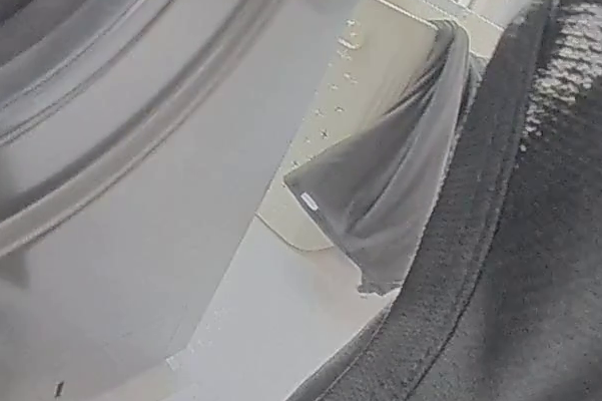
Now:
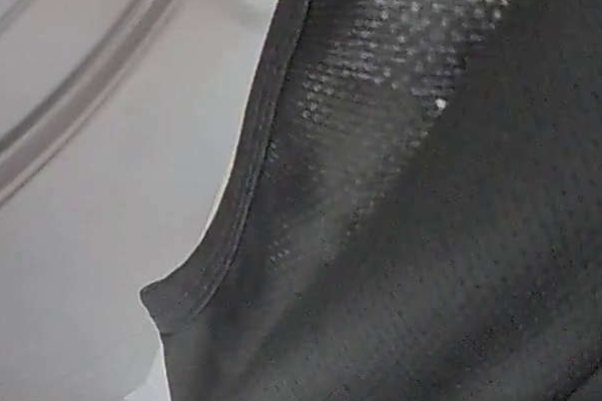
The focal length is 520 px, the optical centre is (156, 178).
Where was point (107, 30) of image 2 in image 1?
[185, 72]
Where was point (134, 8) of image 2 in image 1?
[208, 54]
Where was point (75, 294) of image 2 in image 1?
[137, 272]
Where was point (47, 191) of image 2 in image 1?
[126, 194]
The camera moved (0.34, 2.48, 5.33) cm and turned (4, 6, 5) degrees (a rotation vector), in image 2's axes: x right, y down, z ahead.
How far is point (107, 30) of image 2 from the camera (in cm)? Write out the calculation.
In image 1: (185, 72)
Lens distortion: small
With the camera's turn undone = (185, 72) rotated by (-4, -6, -5) degrees = (123, 110)
Parallax in y = 110 - 30 = 80 px
Pixels from centre = 110 - 178 = -68 px
Depth = (focal length · move down - pixels from centre · move ahead) / parallax = (520 · 2.48 - (-68) · 5.33) / 80 = (1289.6 - (-362.44)) / 80 = 1652.04 / 80 = 20.7 cm
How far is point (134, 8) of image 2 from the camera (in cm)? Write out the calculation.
In image 1: (208, 54)
Lens distortion: small
With the camera's turn undone = (208, 54) rotated by (-4, -6, -5) degrees = (144, 91)
Parallax in y = 91 - 8 = 83 px
Pixels from centre = 91 - 178 = -87 px
Depth = (focal length · move down - pixels from centre · move ahead) / parallax = (520 · 2.48 - (-87) · 5.33) / 83 = (1289.6 - (-463.71)) / 83 = 1753.31 / 83 = 21.1 cm
